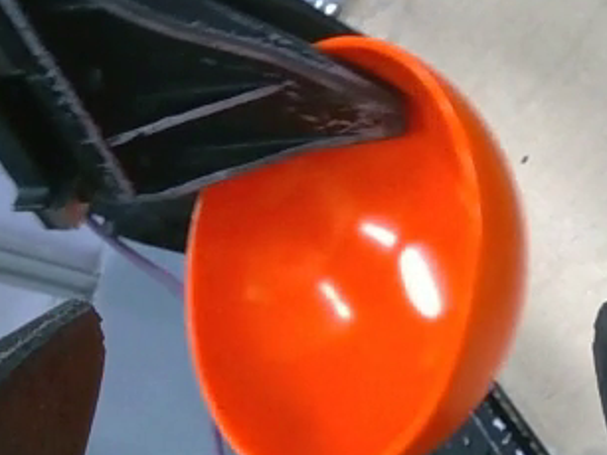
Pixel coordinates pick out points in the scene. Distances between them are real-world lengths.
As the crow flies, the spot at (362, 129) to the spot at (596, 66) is 22.2 centimetres.
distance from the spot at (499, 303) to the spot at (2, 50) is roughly 12.4 centimetres
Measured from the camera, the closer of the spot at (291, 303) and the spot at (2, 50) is the spot at (2, 50).
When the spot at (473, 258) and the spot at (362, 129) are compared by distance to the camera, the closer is the spot at (473, 258).
